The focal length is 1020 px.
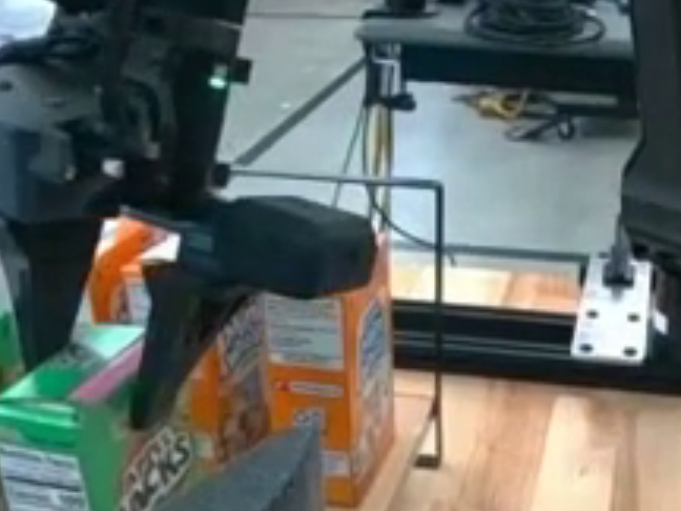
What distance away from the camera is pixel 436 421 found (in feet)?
2.11

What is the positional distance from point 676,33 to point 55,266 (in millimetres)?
356

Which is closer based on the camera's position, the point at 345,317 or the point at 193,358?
the point at 193,358

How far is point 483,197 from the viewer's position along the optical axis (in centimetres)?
349.3

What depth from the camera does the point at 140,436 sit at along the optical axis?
0.40m

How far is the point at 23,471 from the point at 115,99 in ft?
0.48

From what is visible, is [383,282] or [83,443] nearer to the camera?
[83,443]

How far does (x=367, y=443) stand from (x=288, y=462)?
1.386 feet

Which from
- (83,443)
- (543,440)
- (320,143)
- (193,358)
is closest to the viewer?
(83,443)

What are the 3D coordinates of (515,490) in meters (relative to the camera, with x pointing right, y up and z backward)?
(0.104, -0.139, -0.590)

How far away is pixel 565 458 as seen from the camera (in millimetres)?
613

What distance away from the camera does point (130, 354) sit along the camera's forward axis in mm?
411

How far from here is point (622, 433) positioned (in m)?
0.64

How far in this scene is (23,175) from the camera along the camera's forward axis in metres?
0.33

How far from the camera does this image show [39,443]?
0.38m

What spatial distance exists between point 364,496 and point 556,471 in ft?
0.48

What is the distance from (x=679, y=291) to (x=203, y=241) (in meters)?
0.40

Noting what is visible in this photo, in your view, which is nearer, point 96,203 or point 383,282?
point 96,203

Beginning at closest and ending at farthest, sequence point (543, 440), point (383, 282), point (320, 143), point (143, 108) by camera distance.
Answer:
1. point (143, 108)
2. point (383, 282)
3. point (543, 440)
4. point (320, 143)

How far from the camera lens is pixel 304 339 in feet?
1.57

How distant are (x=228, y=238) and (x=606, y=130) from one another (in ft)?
13.01

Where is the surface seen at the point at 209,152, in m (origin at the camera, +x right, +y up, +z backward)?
(-0.046, 0.037, -0.381)

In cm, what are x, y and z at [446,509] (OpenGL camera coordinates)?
(6.1, -14.6, -57.8)
